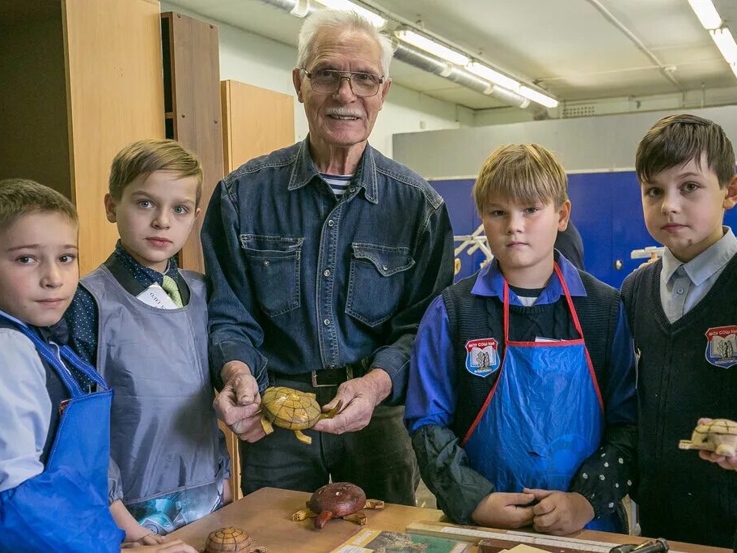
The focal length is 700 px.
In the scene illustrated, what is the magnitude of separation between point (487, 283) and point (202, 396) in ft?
2.58

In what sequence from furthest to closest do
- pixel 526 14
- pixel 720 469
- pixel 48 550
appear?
pixel 526 14
pixel 720 469
pixel 48 550

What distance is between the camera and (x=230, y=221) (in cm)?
205

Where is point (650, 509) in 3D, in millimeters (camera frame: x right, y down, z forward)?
(679, 562, 1687)

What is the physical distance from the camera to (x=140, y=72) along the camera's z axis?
10.3 ft

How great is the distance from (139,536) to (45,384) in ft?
1.46

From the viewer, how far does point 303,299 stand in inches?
80.0

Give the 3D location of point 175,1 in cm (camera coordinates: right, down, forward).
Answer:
(-187, -266, 679)

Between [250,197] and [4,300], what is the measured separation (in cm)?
82

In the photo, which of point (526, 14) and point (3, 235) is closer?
point (3, 235)

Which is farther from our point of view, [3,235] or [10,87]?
[10,87]

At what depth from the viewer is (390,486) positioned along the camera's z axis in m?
2.09

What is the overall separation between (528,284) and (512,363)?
0.71 feet

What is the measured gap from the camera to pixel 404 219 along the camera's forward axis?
2099 millimetres

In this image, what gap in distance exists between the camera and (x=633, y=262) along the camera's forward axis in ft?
26.1

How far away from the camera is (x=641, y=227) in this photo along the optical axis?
25.8 feet

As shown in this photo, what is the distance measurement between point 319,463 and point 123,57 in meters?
2.02

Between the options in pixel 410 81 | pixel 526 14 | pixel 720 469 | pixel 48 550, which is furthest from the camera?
pixel 410 81

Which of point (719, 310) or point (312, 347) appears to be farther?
point (312, 347)

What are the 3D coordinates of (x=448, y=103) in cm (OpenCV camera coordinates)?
(153, -330, 1334)

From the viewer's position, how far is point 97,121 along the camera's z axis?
2.92 m

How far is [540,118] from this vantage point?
13592mm

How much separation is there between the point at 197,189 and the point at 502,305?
887mm
